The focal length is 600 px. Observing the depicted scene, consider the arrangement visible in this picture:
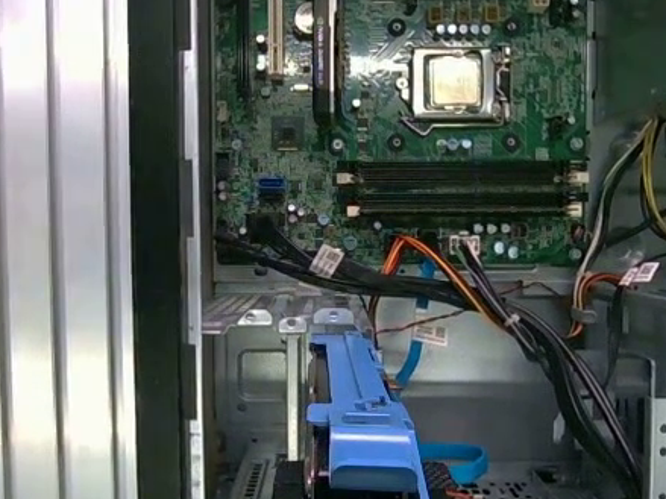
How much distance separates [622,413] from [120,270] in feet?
1.096

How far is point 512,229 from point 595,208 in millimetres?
64

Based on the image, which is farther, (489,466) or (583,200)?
(489,466)

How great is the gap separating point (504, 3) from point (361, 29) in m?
0.096

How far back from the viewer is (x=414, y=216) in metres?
0.398

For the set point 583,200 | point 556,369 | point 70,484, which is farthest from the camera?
point 70,484

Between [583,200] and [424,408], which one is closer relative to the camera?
[583,200]

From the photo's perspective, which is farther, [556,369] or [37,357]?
[37,357]

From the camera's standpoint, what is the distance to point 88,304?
42.0cm

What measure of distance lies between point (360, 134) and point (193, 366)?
0.691ft

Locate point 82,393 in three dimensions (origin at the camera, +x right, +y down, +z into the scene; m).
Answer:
(-0.178, 0.103, 0.422)

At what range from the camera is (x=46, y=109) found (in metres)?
0.416

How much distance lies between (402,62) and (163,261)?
234 millimetres

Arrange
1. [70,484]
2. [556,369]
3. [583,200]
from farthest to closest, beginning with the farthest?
1. [70,484]
2. [583,200]
3. [556,369]

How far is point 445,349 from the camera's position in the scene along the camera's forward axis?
1.401ft

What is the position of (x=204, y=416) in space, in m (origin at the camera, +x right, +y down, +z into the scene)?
(-0.056, 0.073, 0.259)

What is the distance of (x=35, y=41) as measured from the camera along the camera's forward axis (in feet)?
1.357

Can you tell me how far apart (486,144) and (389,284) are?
128 millimetres

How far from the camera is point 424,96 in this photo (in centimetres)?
39.9

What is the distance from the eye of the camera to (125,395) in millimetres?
421

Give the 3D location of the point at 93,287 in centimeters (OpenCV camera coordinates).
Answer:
(-16.9, 2.7, 42.0)

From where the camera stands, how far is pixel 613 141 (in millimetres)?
415

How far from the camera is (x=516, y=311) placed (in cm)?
35.6
